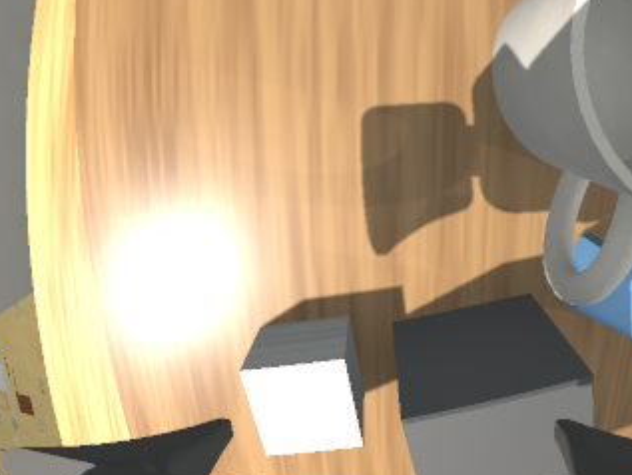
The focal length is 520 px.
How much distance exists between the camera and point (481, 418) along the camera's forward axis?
0.428 ft

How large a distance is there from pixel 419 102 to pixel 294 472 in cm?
16.8

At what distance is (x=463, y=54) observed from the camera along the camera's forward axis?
0.171 meters

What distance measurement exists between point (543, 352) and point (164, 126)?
15.4 cm

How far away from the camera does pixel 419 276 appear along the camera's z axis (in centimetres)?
19.3

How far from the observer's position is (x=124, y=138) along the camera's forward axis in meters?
0.192

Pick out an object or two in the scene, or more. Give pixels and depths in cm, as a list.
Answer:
- block [306, 386]: 17.0 cm

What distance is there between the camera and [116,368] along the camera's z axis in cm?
21.9

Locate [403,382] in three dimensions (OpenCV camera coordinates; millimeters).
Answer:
(26, 44, 153)

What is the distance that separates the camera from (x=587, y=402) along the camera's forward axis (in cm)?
12.6

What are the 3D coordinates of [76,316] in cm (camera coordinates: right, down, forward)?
(-10.8, 3.3, 21.5)

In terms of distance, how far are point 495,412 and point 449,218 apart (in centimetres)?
7.9

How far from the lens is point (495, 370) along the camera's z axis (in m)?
0.144

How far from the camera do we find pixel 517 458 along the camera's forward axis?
0.133 metres
